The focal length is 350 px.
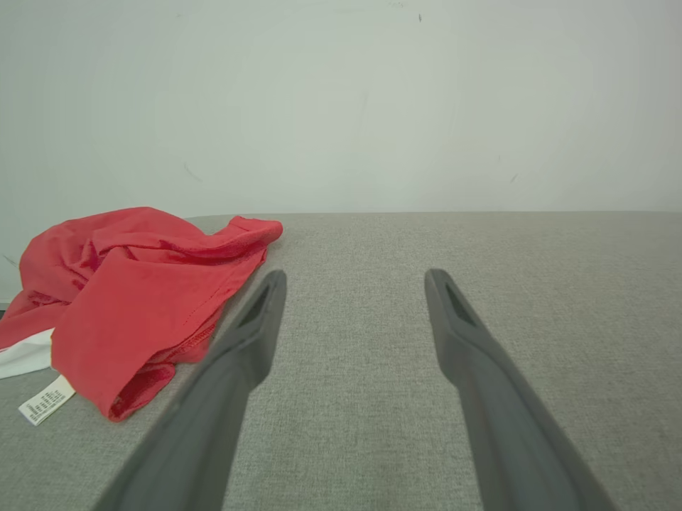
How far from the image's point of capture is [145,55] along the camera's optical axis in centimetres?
56.5

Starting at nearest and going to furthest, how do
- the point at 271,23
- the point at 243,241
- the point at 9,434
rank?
the point at 9,434 < the point at 243,241 < the point at 271,23

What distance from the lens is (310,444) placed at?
0.193 meters

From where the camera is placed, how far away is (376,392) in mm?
217

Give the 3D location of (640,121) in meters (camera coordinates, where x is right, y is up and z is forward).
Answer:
(0.512, 0.231, 0.557)

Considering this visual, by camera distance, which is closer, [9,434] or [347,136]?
[9,434]

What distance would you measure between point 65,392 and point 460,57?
63.8 centimetres

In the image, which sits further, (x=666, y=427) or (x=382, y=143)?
(x=382, y=143)

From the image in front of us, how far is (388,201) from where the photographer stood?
652mm

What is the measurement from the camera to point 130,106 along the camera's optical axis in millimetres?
602

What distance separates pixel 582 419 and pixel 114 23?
2.545 ft

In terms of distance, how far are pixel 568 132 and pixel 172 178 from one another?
717 millimetres

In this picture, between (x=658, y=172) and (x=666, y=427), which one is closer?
(x=666, y=427)

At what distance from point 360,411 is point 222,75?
575mm

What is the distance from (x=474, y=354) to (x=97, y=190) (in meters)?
0.797

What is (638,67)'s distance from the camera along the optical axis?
1.714 feet

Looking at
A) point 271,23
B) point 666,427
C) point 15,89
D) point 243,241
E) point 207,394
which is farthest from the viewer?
point 15,89

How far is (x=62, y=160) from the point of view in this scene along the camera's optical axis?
65.0 cm

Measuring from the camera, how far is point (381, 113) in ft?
1.916

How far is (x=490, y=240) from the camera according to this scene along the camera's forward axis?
37.7 centimetres

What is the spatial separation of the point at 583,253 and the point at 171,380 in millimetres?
400

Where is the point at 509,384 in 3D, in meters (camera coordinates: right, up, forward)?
(0.036, -0.028, 0.070)

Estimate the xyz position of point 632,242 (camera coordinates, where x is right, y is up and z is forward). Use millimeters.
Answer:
(332, 15, 369)
